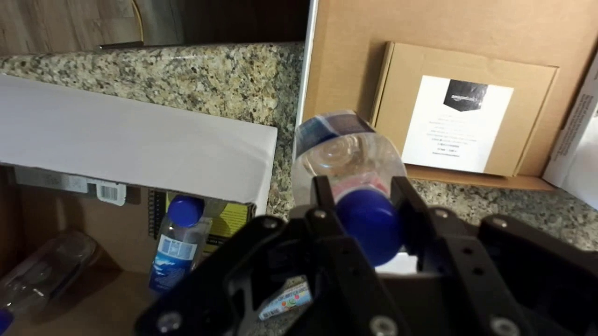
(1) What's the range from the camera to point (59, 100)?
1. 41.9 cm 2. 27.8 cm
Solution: 1. 41.9 cm
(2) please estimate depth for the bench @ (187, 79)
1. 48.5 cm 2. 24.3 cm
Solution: 1. 48.5 cm
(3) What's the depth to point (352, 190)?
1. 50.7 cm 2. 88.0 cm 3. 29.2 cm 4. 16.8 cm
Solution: 4. 16.8 cm
